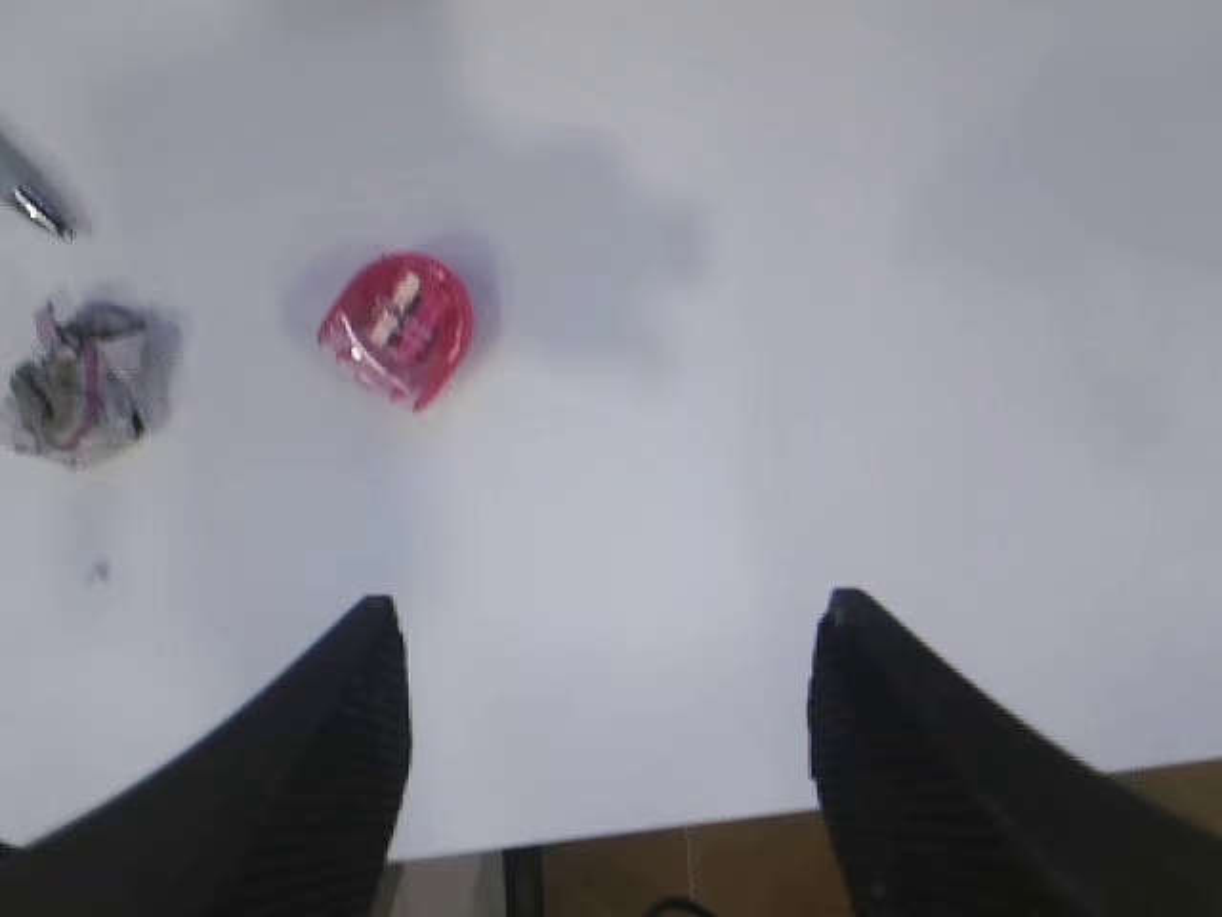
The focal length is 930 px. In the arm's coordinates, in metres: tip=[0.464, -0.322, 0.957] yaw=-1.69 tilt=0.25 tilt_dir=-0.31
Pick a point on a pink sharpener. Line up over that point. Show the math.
Pink sharpener: at (396, 327)
Spot straight below the gripper: (569, 410)
Offset right in the picture ≈ -0.048 m
Offset up in the picture ≈ 0.026 m
Picture right, in the arm's axes = (cos(yaw), sin(yaw)) = (cos(-1.69), sin(-1.69)) = (-0.119, -0.993)
Picture up, in the arm's axes = (-sin(yaw), cos(yaw)) = (0.993, -0.119)
Move = offset right · picture right + offset up · picture up = -0.048 · (-0.119, -0.993) + 0.026 · (0.993, -0.119) = (0.032, 0.045) m
Target = tip + move = (0.464, -0.322) + (0.032, 0.045) = (0.496, -0.277) m
Distance to move = √(0.032² + 0.045²) = 0.055 m
Lined up before moving (within 0.02 m)? 0.055 ≥ 0.02, so no
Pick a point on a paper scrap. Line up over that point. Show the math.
Paper scrap: at (75, 381)
Spot straight below the gripper: (569, 410)
Offset right in the picture ≈ -0.132 m
Offset up in the picture ≈ 0.013 m
Picture right, in the arm's axes = (cos(yaw), sin(yaw)) = (cos(-1.69), sin(-1.69)) = (-0.119, -0.993)
Picture up, in the arm's axes = (-sin(yaw), cos(yaw)) = (0.993, -0.119)
Move = offset right · picture right + offset up · picture up = -0.132 · (-0.119, -0.993) + 0.013 · (0.993, -0.119) = (0.029, 0.130) m
Target = tip + move = (0.464, -0.322) + (0.029, 0.130) = (0.493, -0.192) m
Distance to move = √(0.029² + 0.130²) = 0.133 m
Lined up before moving (within 0.02 m)? 0.133 ≥ 0.02, so no
